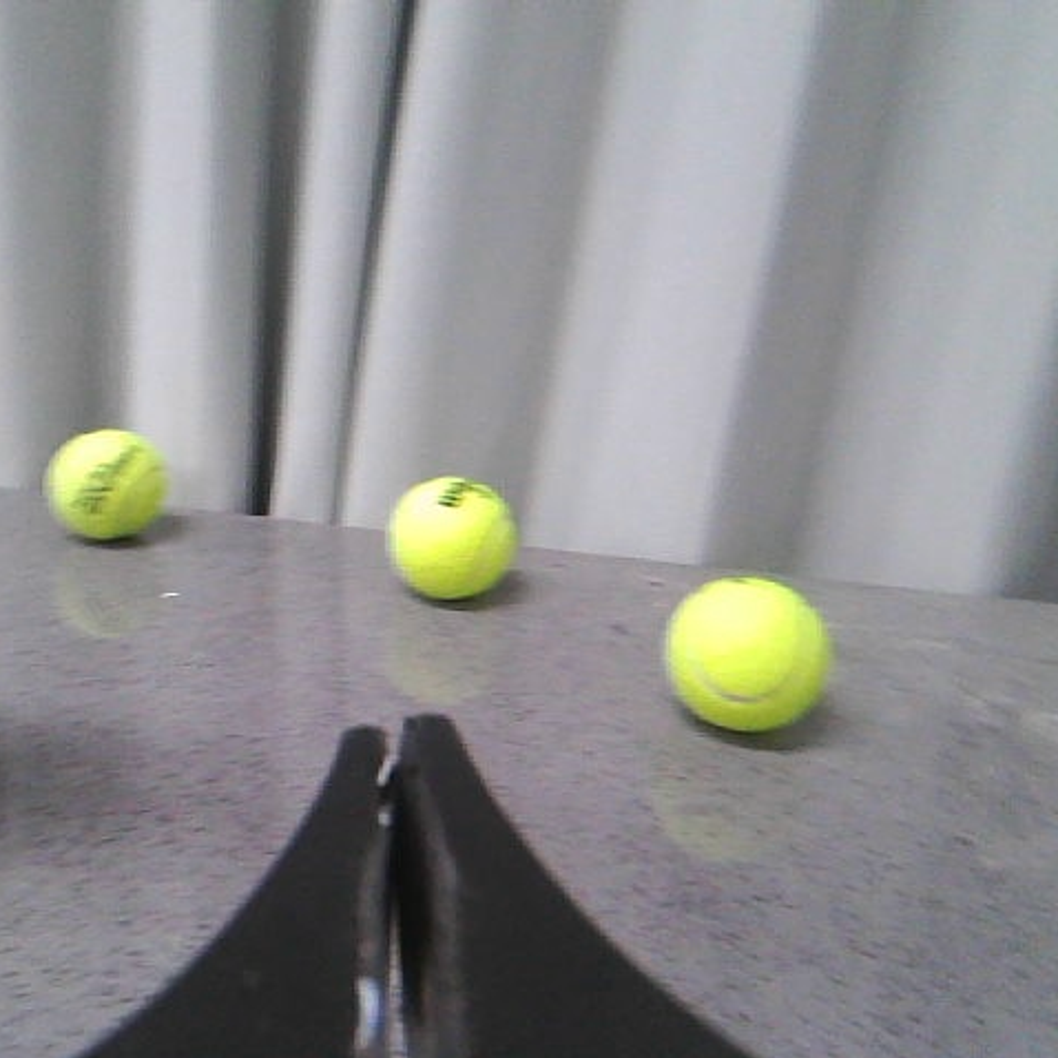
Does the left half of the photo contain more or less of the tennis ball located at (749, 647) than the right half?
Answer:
less
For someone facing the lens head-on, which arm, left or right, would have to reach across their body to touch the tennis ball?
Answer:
right
